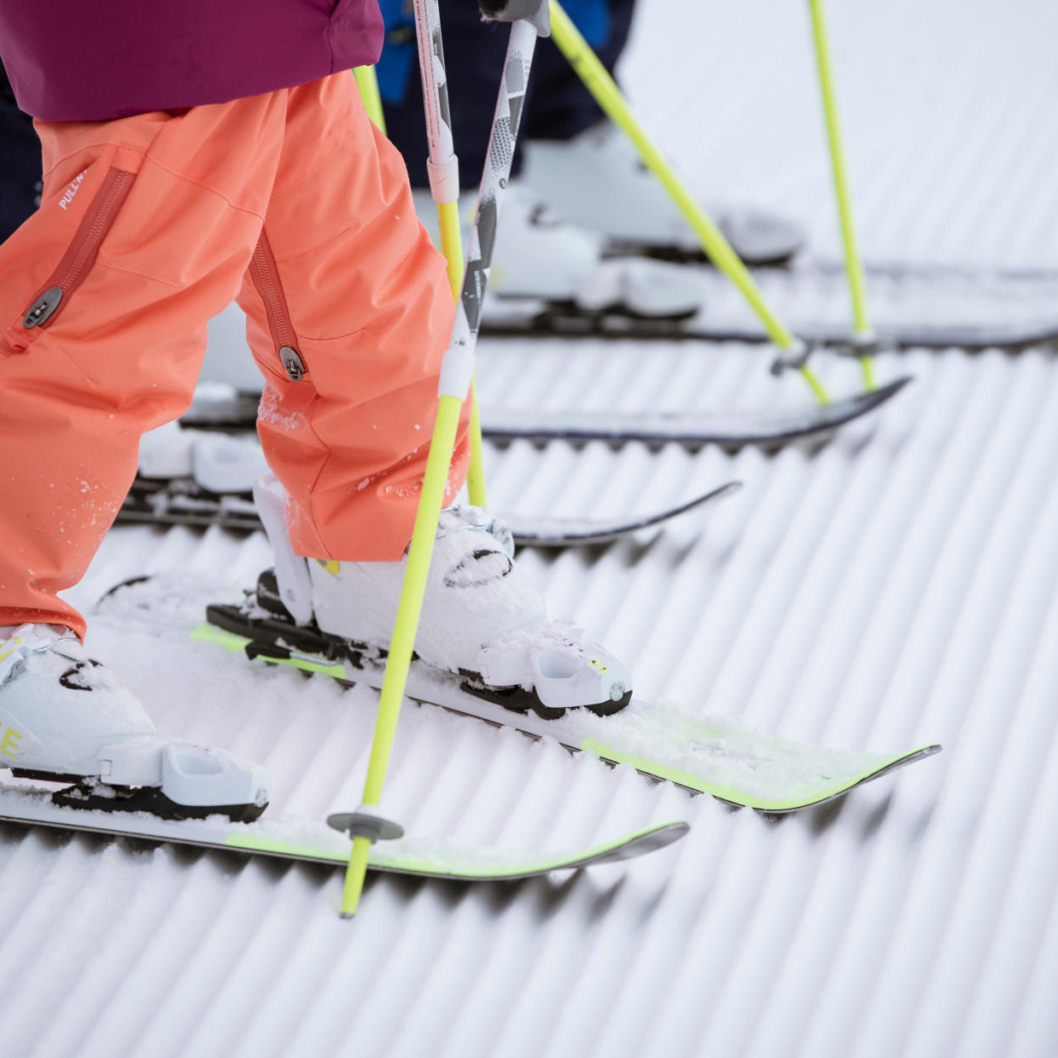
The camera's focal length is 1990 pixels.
I need to know which is nearer the camera, the surface at (903, 365) or the white ski pole shaft at (441, 157). Reply in plain English.

Pretty sure it's the white ski pole shaft at (441, 157).

Along the viewing direction, how far away is the white ski boot at (452, 621)? Reply in plain English.

It's 4.9ft away.

How far is it from the neon yellow ski pole at (435, 460) over to the white ski pole shaft at (441, 157)? Reply in plain English.

0.8ft

Range to the neon yellow ski pole at (435, 460)? Reply in plain English.

The neon yellow ski pole at (435, 460) sits about 4.3ft away.

please estimate depth for the surface at (4, 653)
Reply in plain English.

Roughly 4.4ft.

If I'm looking through this camera, how far away is the surface at (391, 274)? Reply in plain English.

Estimated at 4.5ft.

Checking: how far is the surface at (522, 720) from my camera right now? Reply in plain English.

I'd estimate 4.9ft.

